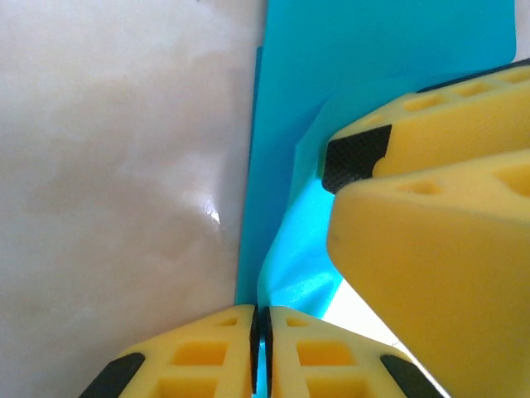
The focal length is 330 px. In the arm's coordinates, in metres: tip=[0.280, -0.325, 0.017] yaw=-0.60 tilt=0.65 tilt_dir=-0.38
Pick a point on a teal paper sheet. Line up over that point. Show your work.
Teal paper sheet: pixel (325, 47)
Going straight down, the gripper lands at: (262, 320)
Gap right in the picture ≈ 0.018 m
Gap up in the picture ≈ 0.073 m
Picture right, in the arm's axes = (cos(yaw), sin(yaw)) = (cos(-0.60), sin(-0.60)) = (0.825, -0.565)
Picture up, in the arm's axes = (-sin(yaw), cos(yaw)) = (0.565, 0.825)
Move = gap right × picture right + gap up × picture up = 0.018 × (0.825, -0.565) + 0.073 × (0.565, 0.825) = (0.056, 0.050) m
Target = tip + move = (0.280, -0.325) + (0.056, 0.050) = (0.336, -0.275) m
Length of the move = √(0.056² + 0.050²) = 0.075 m
Lined up before the move (within 0.02 m)? 0.075 ≥ 0.02, so no
